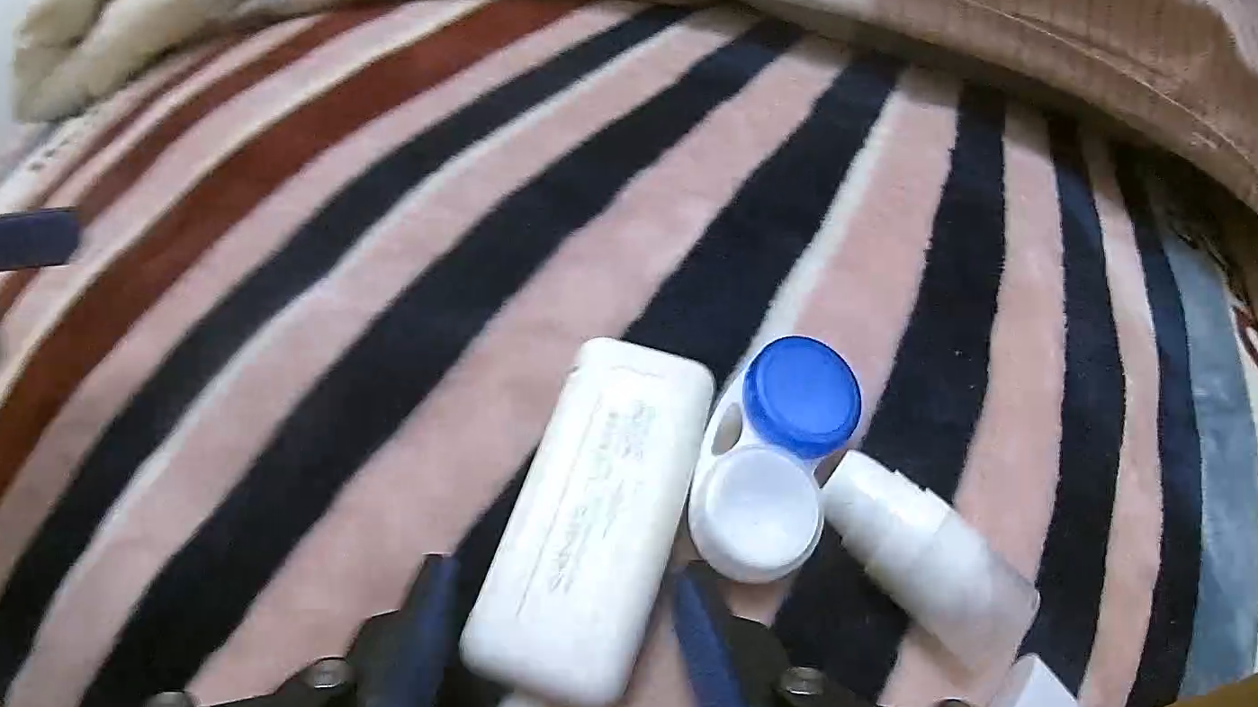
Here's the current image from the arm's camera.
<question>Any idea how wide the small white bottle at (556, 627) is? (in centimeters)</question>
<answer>3.4 cm</answer>
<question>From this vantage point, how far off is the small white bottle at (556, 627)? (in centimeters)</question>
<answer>10.4 cm</answer>
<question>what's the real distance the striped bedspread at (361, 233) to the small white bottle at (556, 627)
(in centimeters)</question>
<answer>15.4 cm</answer>
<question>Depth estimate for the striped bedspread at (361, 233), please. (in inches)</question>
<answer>7.3 in</answer>
